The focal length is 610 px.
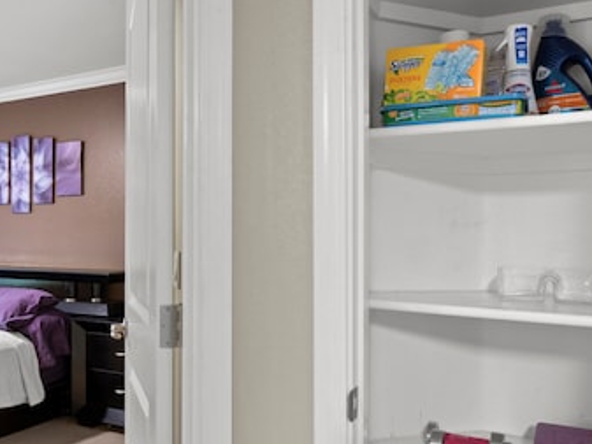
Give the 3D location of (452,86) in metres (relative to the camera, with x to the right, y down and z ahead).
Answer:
(0.30, -0.26, 1.25)

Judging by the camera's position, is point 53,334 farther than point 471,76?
Yes

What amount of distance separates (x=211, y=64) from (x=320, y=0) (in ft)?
0.76

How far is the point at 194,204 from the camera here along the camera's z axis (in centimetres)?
119

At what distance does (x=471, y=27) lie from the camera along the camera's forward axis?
1553mm

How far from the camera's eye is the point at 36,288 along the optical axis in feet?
14.7

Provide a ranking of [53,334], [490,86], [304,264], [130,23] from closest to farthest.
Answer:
[304,264]
[490,86]
[130,23]
[53,334]

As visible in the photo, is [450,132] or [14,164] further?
[14,164]

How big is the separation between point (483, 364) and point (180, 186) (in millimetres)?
854

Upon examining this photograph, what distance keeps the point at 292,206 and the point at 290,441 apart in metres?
0.45

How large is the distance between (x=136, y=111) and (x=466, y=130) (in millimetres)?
918

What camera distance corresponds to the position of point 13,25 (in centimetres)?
346

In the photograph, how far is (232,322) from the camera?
3.86 feet

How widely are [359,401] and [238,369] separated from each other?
0.77ft

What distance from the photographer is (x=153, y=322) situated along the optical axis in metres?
1.31

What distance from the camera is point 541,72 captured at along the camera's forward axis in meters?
1.33

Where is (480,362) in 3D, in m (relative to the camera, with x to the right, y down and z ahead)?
(0.44, 0.34, 1.53)

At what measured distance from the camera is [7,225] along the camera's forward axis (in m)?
4.90

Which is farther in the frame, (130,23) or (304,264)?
(130,23)

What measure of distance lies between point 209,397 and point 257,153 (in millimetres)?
482

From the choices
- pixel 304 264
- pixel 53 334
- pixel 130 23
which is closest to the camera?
pixel 304 264

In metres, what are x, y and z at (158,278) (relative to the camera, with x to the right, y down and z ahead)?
(-0.29, 0.12, 1.28)

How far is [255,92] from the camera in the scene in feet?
3.91
